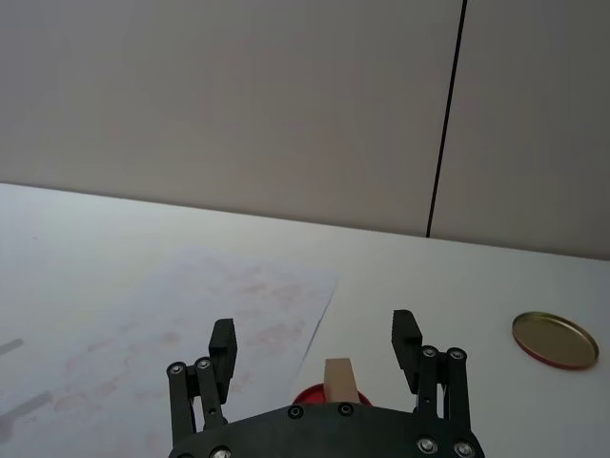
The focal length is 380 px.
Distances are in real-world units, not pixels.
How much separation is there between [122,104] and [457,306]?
0.507 metres

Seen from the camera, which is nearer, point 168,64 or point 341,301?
point 341,301

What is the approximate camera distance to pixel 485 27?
36.9 centimetres

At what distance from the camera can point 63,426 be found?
27.0 cm

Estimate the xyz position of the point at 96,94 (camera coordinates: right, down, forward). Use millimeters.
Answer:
(-295, -192, 533)

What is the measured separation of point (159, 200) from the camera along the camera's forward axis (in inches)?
23.27

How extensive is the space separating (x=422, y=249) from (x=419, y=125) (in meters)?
0.148

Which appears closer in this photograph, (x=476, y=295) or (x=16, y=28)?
(x=476, y=295)

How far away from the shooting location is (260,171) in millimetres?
518

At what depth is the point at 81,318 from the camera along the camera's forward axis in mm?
368

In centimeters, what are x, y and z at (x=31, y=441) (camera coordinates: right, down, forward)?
(-18.9, 14.8, 26.1)

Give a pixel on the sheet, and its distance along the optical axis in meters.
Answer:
[172,324], 0.360 meters

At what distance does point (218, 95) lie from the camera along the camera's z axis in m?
0.483

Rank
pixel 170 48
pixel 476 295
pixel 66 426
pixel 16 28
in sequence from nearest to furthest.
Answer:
1. pixel 66 426
2. pixel 476 295
3. pixel 170 48
4. pixel 16 28

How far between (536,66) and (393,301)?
275mm

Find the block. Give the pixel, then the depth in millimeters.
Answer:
(339, 374), 259 millimeters

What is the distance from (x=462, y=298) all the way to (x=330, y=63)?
29.5 centimetres

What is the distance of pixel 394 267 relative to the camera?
0.432 m

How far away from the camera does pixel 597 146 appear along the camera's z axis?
0.389 metres
